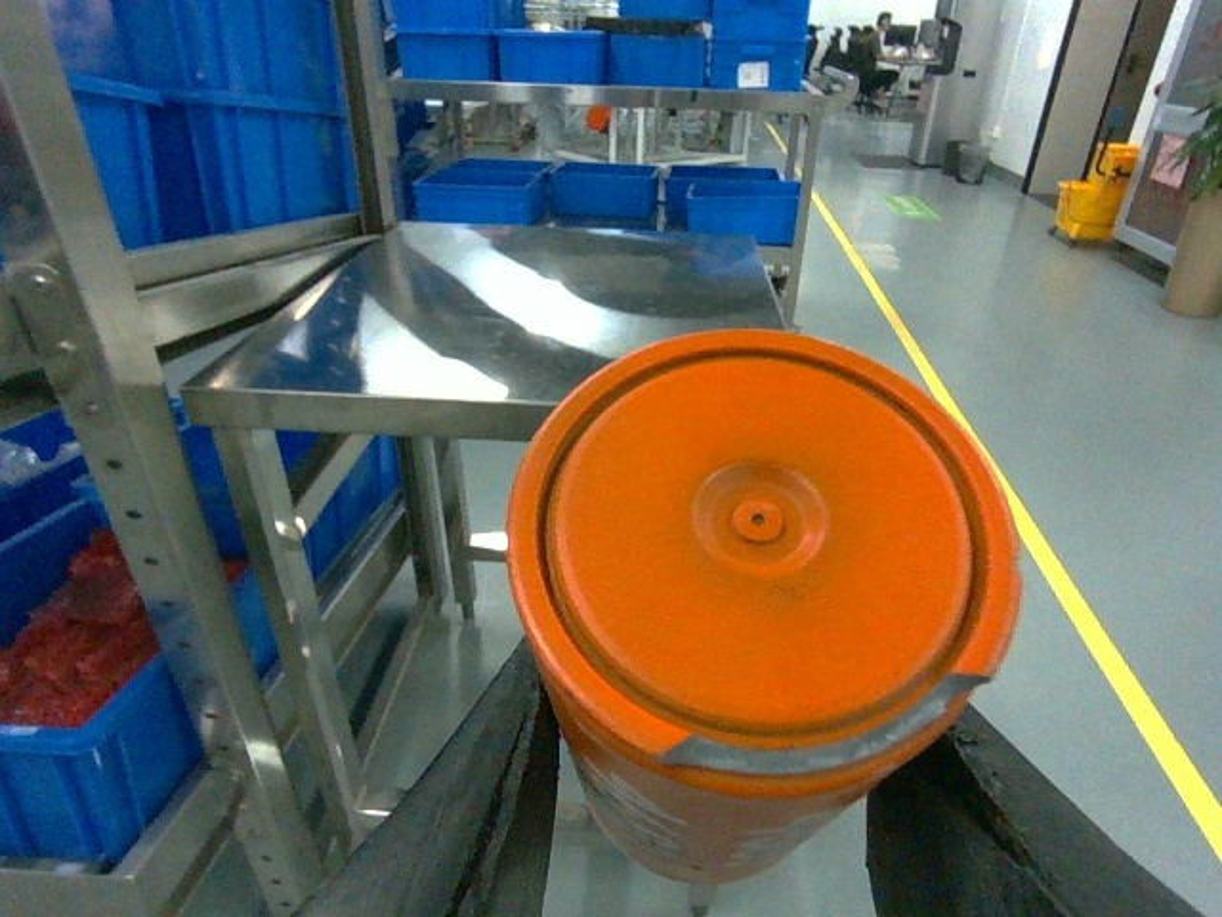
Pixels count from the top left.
What gripper opening do I need for the orange cap? Answer: That'd be about 4.4 centimetres.
